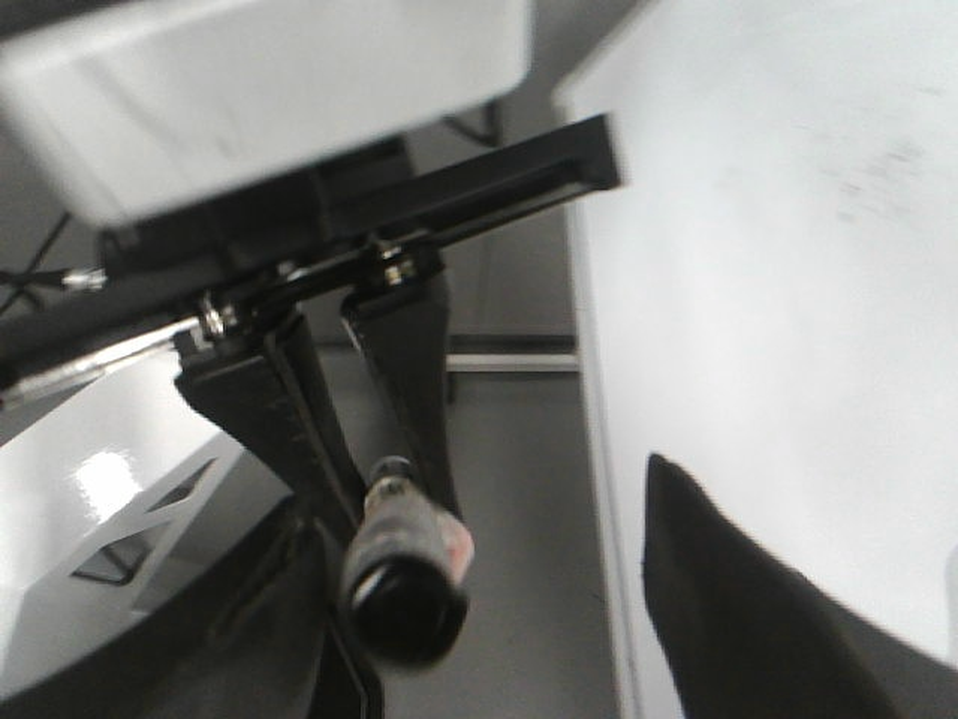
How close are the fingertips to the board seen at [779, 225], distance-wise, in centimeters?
42 cm
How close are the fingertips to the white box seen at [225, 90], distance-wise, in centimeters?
8 cm
